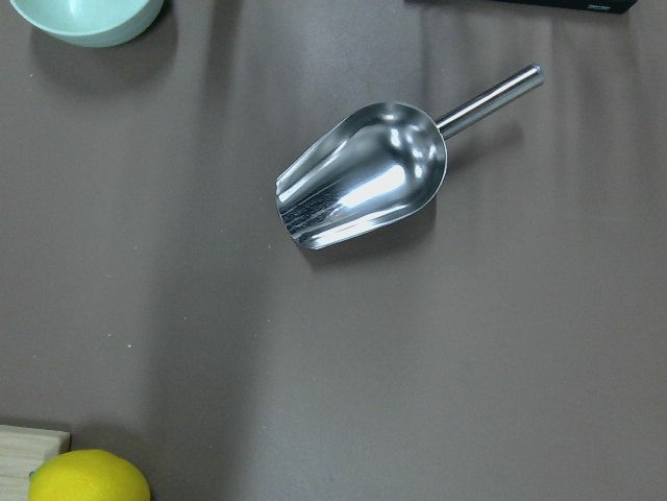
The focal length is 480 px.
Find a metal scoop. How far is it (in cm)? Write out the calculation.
Location: (373, 169)
Edges: (392, 102), (434, 194)
Size in pixels = √((434 − 392)² + (194 − 102)²) = 101 px
True size ≈ 8.2 cm
Depth = focal length × true size / size in pixels = 480 × 8.2 / 101 = 39.0 cm
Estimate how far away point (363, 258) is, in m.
0.416
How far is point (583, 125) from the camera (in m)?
0.433
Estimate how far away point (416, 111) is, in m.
0.384
